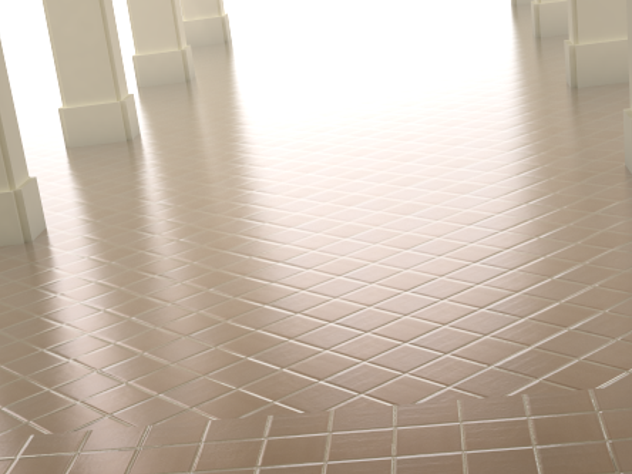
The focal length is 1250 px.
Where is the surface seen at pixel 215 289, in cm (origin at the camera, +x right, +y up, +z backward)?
(-64, -34, -795)

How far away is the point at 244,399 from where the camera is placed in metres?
6.16

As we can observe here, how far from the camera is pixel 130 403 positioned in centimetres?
629

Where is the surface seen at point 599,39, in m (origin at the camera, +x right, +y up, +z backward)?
(2.83, 1.96, -12.80)

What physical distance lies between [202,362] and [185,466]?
1.27 m

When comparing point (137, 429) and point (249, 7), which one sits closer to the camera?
point (137, 429)

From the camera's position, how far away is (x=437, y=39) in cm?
1774

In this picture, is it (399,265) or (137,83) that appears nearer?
(399,265)

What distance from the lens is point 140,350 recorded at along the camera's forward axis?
7025mm

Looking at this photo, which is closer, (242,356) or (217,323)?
(242,356)

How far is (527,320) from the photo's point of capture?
22.1 feet

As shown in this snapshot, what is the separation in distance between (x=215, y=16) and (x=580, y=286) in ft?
47.2

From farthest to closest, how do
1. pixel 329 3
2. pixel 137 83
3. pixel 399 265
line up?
pixel 329 3
pixel 137 83
pixel 399 265

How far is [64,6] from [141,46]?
3948 millimetres

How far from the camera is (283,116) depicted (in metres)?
13.6

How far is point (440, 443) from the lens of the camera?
5414 millimetres

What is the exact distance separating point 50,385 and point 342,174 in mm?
4448

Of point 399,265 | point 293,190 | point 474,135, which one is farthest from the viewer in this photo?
point 474,135

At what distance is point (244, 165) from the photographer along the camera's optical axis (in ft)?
37.5

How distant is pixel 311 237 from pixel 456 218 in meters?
1.03

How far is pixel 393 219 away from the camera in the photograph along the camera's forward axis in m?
9.01

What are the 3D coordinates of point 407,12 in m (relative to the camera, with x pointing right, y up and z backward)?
(1.53, 3.75, -21.40)

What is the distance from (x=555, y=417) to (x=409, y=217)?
3.65 metres
